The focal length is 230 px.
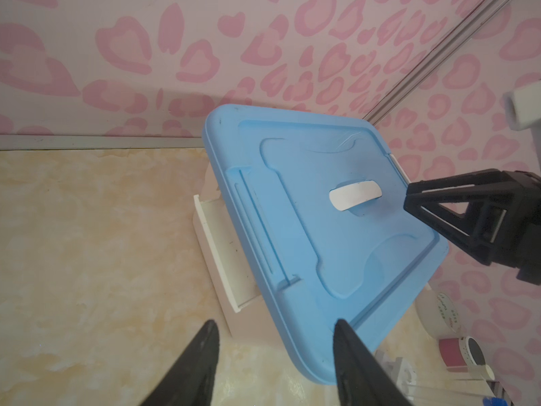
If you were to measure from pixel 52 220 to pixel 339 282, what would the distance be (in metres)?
0.315

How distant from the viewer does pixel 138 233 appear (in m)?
0.299

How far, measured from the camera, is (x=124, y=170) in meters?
0.327

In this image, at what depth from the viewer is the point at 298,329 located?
154mm

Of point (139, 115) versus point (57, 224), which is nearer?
point (57, 224)

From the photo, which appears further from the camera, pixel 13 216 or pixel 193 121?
pixel 193 121

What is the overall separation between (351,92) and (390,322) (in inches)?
19.91

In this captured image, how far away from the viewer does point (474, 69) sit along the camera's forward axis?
521 millimetres

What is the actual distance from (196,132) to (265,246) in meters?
0.334

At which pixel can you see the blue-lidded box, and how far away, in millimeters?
[309, 210], 217 millimeters

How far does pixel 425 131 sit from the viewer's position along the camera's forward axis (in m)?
0.614

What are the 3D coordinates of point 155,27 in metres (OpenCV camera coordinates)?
(-0.134, -0.192, 0.267)

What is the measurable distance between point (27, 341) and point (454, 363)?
706 mm

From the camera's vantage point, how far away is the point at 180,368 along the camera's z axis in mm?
68

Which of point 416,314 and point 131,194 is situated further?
point 416,314

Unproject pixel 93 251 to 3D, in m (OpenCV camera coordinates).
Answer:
(-0.204, 0.052, 0.265)

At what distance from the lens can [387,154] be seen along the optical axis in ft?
1.255

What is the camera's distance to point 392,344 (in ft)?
1.441
